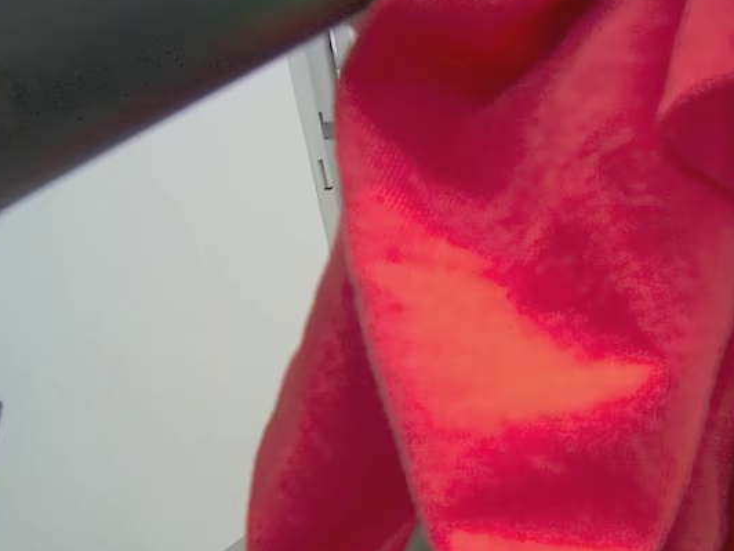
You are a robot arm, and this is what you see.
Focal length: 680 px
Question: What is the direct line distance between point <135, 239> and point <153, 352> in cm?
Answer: around 11.0 centimeters

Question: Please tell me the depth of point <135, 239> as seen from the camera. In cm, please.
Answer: around 67.3 centimeters

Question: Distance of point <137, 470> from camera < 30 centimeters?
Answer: no

